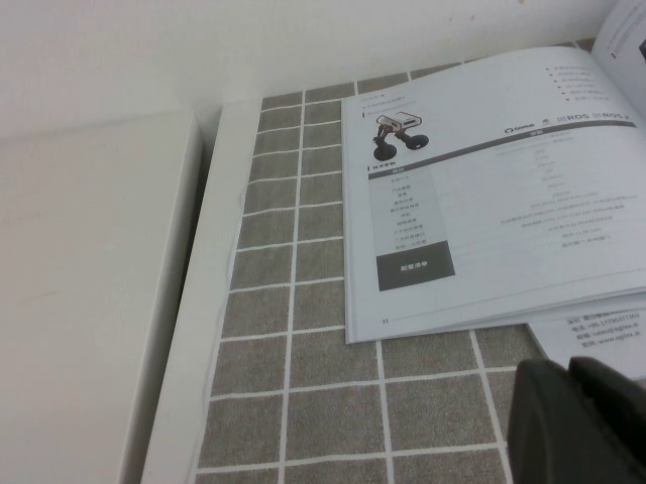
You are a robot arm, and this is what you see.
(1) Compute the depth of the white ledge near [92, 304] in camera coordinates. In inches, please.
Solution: Maybe 15.9 inches.
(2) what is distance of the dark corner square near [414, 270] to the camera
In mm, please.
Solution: 364 millimeters from the camera.
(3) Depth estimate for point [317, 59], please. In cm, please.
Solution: 55.5 centimeters.
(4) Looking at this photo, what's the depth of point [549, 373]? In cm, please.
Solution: 10.2 centimeters, roughly.
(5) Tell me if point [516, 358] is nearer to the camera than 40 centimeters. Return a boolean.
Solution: true
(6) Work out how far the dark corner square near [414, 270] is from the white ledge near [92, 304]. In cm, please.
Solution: About 21.1 centimeters.
